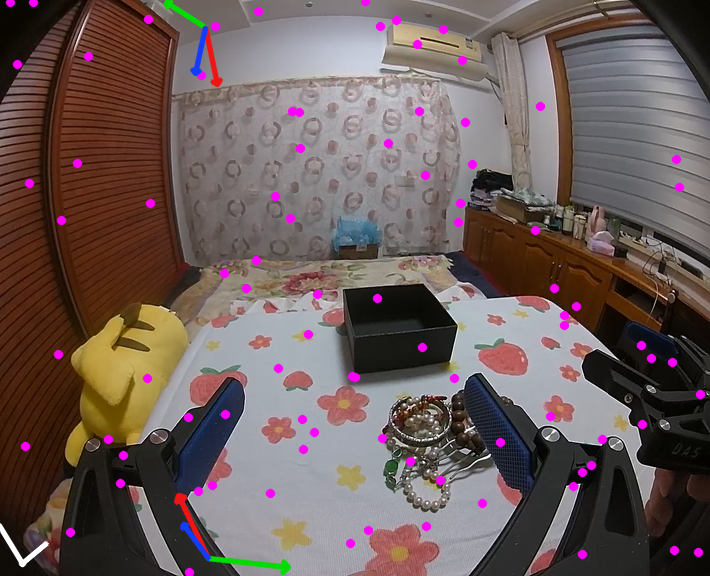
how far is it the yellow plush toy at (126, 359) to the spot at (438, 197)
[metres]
about 2.29 meters

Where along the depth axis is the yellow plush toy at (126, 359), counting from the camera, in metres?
about 0.43 meters

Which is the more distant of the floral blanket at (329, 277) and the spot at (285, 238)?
the spot at (285, 238)

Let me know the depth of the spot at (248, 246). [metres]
about 2.12 meters

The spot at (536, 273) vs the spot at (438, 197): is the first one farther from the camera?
no

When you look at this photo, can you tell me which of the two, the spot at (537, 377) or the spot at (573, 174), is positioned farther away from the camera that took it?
the spot at (573, 174)

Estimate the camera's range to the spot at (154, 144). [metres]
about 0.81 meters

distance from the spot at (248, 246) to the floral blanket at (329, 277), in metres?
about 1.13 meters

